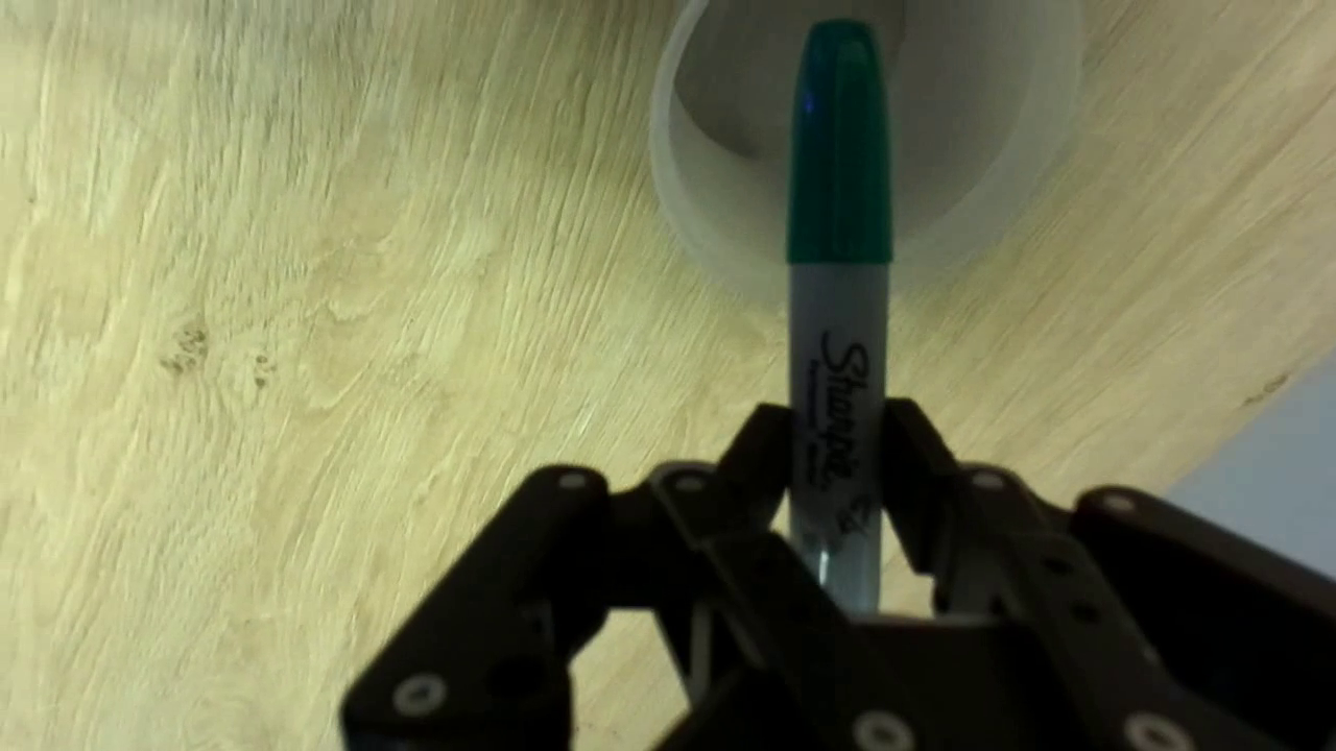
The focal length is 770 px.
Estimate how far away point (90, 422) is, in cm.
26.7
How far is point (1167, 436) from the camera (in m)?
0.41
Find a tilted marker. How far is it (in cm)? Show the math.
Position in the image: (838, 313)
Endpoints: (789, 317), (887, 317)
Apparent size = 887 - 789 = 98 px
Real size: about 1.9 cm
Depth = focal length * real size / apparent size = 770 * 1.9 / 98 = 14.9 cm
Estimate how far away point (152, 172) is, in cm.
21.8
